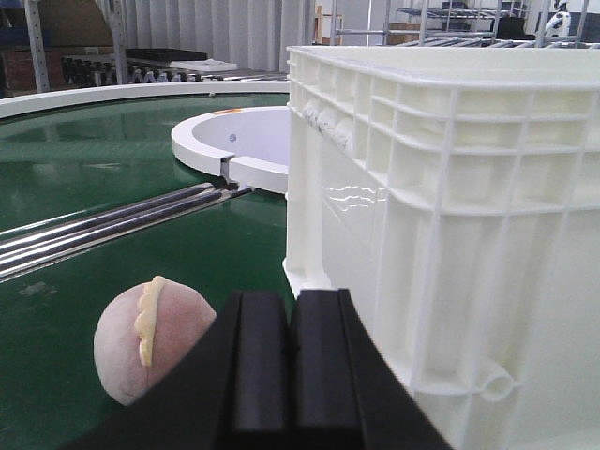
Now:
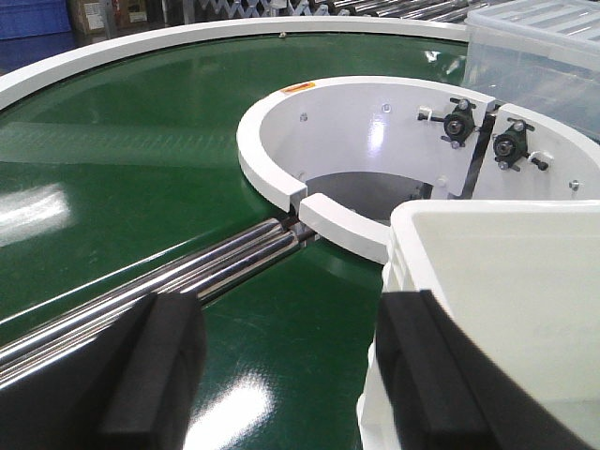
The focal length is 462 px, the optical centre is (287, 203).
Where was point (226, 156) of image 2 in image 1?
[161, 153]
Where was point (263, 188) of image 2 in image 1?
[197, 161]
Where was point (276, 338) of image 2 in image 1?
[210, 240]
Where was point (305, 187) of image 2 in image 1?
[234, 154]
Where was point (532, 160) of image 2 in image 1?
hidden
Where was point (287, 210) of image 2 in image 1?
[218, 174]
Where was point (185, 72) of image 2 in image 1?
[121, 114]
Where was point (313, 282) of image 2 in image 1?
[243, 212]
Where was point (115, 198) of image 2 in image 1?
[55, 177]
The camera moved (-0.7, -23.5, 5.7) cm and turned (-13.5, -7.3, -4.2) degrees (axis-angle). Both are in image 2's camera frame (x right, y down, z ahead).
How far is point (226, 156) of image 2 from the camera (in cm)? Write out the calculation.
Match in image 1: (161, 153)
Lens distortion: small
With the camera's turn undone = (161, 153) rotated by (13.5, 7.3, 4.2) degrees = (225, 33)
Disparity in y = 33 - 156 = -123 px
Pixels from centre = 33 - 203 = -170 px
Depth = (focal length * move down - pixels from centre * move ahead) / disparity = (462 * (-23.5) - (-170) * 5.7) / (-123) = (-10857 - (-969)) / (-123) = -9888 / (-123) = 80.4 cm
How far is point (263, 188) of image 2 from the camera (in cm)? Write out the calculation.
Match in image 1: (197, 161)
Lens distortion: small
With the camera's turn undone = (197, 161) rotated by (13.5, 7.3, 4.2) degrees = (262, 44)
Disparity in y = 44 - 188 = -144 px
Pixels from centre = 44 - 203 = -159 px
Depth = (focal length * move down - pixels from centre * move ahead) / disparity = (462 * (-23.5) - (-159) * 5.7) / (-144) = (-10857 - (-906.3)) / (-144) = -9950.7 / (-144) = 69.1 cm
